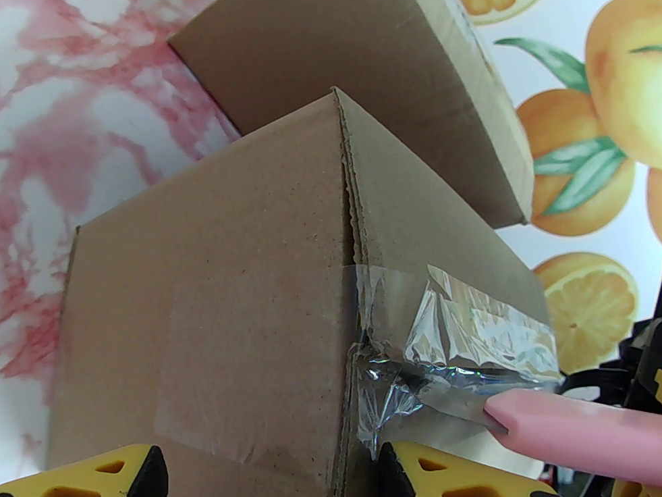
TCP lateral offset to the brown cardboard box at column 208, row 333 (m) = 0.009 to the left
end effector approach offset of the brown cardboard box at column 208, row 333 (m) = 0.037
